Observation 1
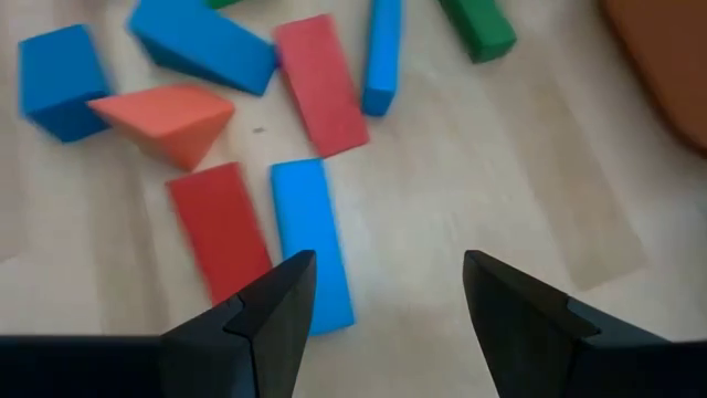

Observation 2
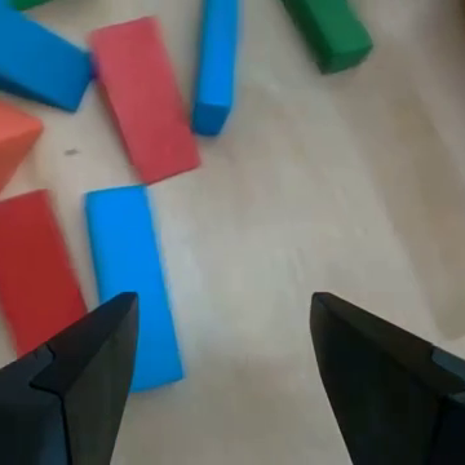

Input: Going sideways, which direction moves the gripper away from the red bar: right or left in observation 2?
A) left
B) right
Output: B
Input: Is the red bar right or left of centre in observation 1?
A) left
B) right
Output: A
